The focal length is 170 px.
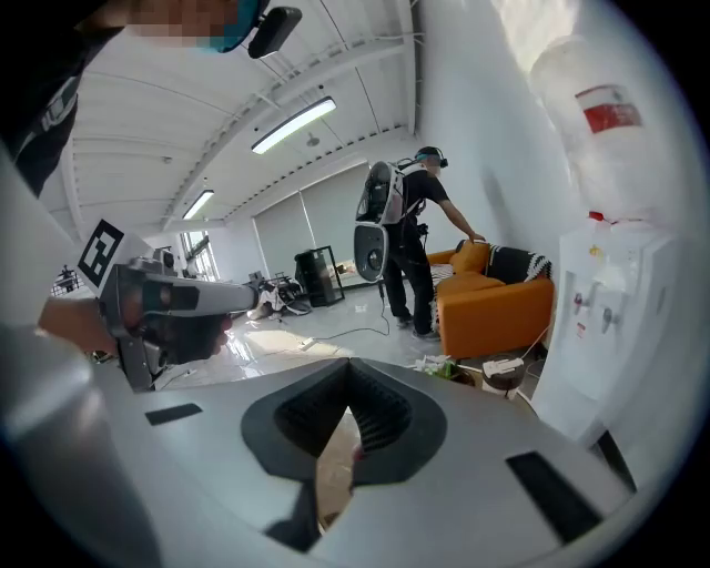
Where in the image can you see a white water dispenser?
[605, 317]

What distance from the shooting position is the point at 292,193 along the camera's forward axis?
366.6 centimetres

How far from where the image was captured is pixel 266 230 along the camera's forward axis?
415.9 centimetres

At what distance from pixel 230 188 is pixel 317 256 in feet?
8.214

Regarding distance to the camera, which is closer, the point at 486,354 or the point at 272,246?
the point at 486,354

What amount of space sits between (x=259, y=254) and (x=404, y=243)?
4.396 metres

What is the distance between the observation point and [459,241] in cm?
214.5

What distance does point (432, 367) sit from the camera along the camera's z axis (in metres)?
0.384

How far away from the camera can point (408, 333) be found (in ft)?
5.028

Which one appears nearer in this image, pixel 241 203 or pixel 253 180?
pixel 253 180

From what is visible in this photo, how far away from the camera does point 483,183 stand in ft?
3.704

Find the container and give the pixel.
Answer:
(504, 378)

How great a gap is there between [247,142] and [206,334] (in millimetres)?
2992

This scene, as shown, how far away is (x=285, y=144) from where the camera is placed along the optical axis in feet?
7.388

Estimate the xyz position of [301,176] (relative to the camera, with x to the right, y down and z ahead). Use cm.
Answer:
(-115.7, -225.2, 331.7)

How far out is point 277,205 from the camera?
3892 millimetres

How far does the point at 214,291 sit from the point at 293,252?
4.225 meters

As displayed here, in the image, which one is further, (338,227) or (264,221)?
(264,221)

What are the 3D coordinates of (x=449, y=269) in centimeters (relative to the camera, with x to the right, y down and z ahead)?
(115.9, -10.4, 183.6)

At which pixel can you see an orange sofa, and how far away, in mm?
[496, 304], 691 mm

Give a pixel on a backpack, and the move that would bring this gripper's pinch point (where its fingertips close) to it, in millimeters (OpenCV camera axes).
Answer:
(372,252), offset (151, -245, 1138)
